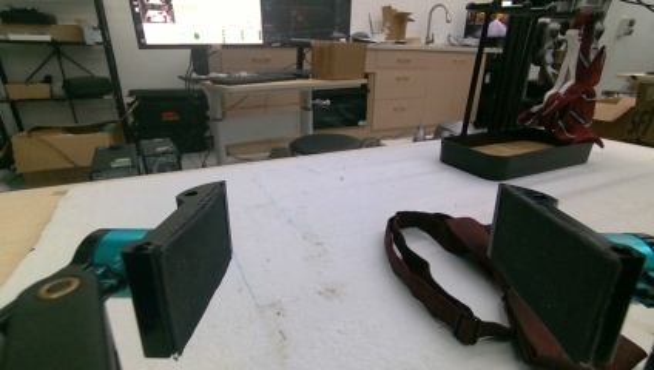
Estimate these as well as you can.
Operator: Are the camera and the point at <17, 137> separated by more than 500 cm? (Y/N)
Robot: N
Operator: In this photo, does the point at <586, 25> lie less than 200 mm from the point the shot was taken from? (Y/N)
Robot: N
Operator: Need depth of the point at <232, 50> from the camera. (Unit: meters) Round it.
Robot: 2.34 m
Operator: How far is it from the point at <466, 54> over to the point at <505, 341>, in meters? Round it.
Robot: 3.49 m
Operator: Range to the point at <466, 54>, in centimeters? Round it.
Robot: 316 cm
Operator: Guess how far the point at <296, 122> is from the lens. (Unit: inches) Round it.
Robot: 84 in
